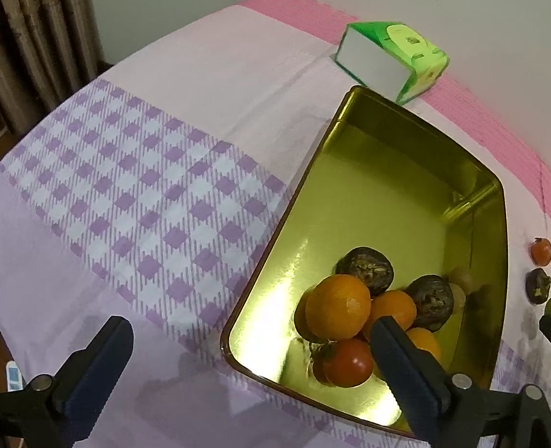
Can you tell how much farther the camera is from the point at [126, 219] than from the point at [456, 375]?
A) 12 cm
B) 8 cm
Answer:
A)
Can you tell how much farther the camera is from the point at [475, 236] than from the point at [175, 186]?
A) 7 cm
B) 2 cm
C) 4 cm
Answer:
C)
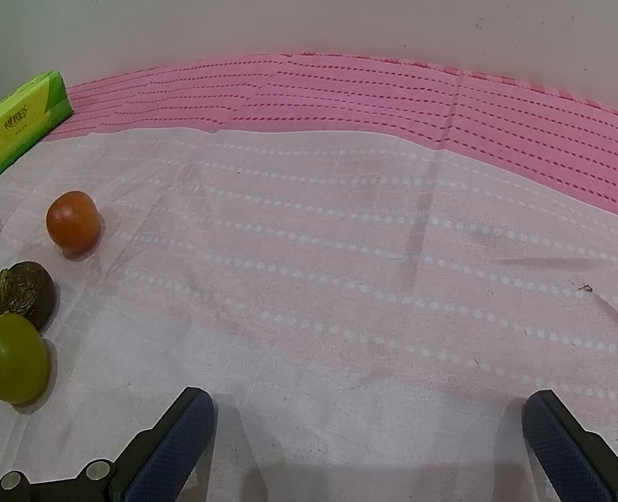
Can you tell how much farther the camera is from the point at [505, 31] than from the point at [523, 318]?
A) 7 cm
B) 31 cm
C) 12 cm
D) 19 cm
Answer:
C)
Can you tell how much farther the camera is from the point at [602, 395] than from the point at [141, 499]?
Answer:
3 cm
